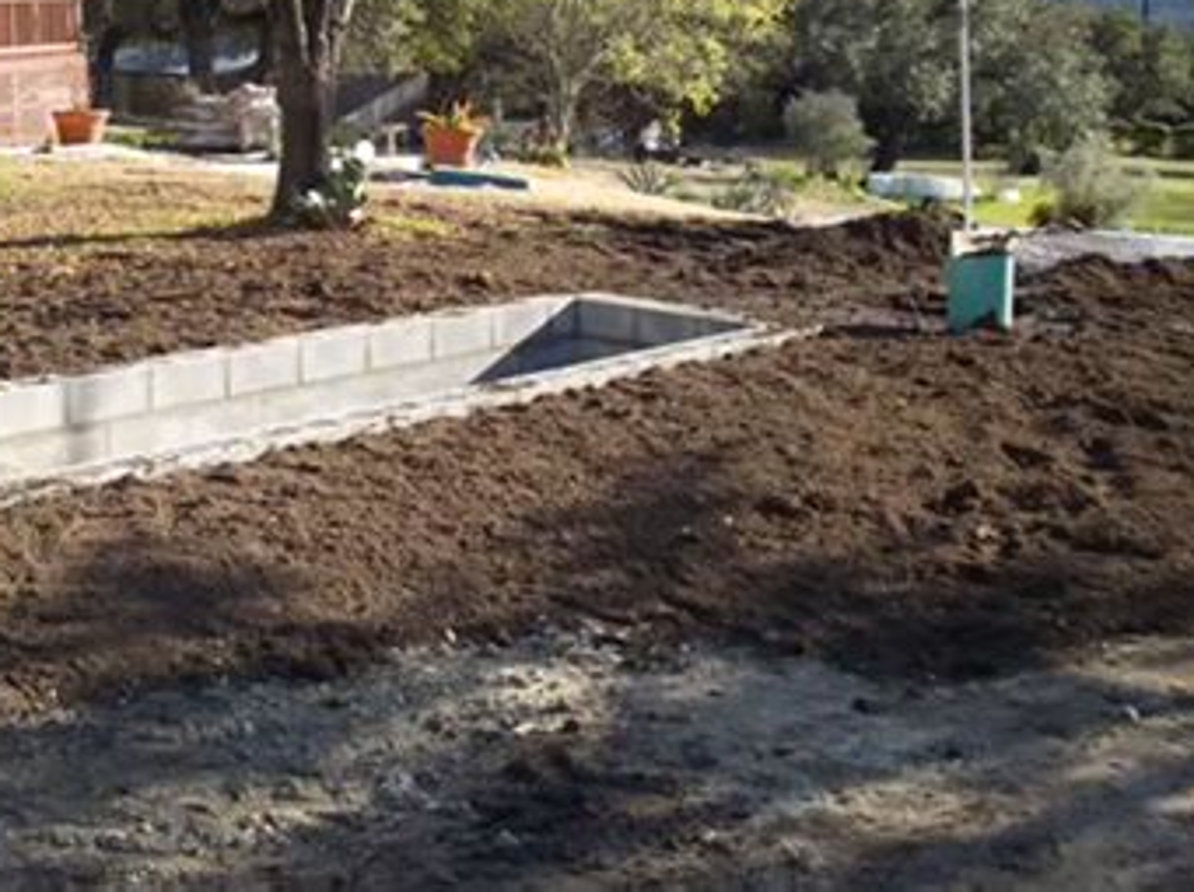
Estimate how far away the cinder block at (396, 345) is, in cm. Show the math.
Endpoints: (368, 344), (432, 344)
Physical size ≈ 30.3 cm
Size in pixels = 432 - 368 = 64 px
Focal length ≈ 1780 px
Distance from the camera = focal length · physical size / size in pixels = 1780 · 30.3 / 64 = 842.7 cm
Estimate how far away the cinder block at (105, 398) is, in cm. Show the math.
Endpoints: (62, 402), (147, 387)
Physical size ≈ 34.8 cm
Size in pixels = √((147 - 62)² + (402 - 387)²) = 86 px
Distance from the camera = focal length · physical size / size in pixels = 1780 · 34.8 / 86 = 720.3 cm
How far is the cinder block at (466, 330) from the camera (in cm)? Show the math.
Endpoints: (432, 334), (491, 334)
Physical size ≈ 29.0 cm
Size in pixels = 491 - 432 = 59 px
Distance from the camera = focal length · physical size / size in pixels = 1780 · 29.0 / 59 = 874.9 cm
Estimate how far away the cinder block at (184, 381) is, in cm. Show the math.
Endpoints: (151, 379), (226, 379)
Physical size ≈ 31.1 cm
Size in pixels = 226 - 151 = 75 px
Distance from the camera = focal length · physical size / size in pixels = 1780 · 31.1 / 75 = 738.1 cm
